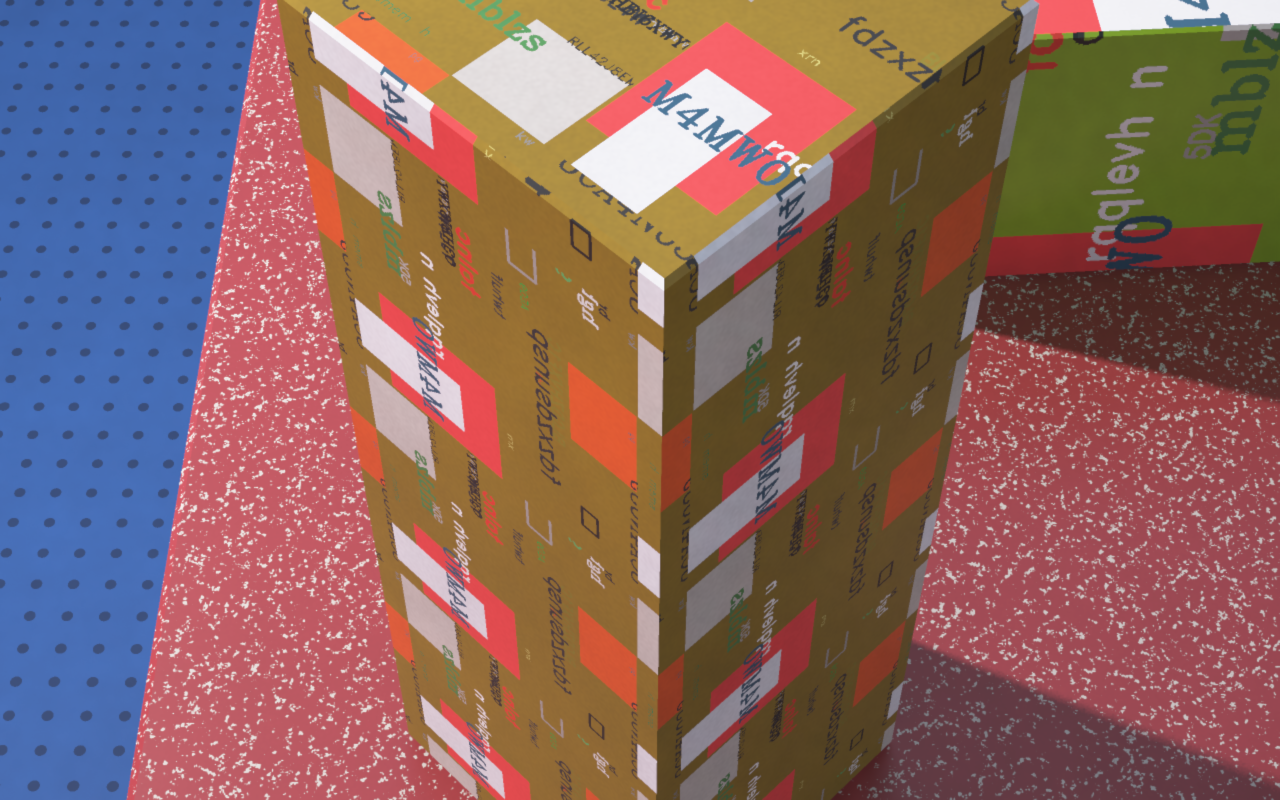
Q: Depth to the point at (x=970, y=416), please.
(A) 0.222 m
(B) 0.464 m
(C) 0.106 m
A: B
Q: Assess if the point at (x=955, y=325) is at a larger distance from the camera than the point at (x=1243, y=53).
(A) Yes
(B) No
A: B
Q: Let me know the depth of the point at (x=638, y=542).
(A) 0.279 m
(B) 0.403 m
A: A
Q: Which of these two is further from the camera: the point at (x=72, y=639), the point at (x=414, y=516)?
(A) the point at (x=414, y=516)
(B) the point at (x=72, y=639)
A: B
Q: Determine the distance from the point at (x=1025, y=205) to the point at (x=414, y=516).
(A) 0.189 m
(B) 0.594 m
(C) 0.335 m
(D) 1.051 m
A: A
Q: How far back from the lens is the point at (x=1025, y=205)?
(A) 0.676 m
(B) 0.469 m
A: B
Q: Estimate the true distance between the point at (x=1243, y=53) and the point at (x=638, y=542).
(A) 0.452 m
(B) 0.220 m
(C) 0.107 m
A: B
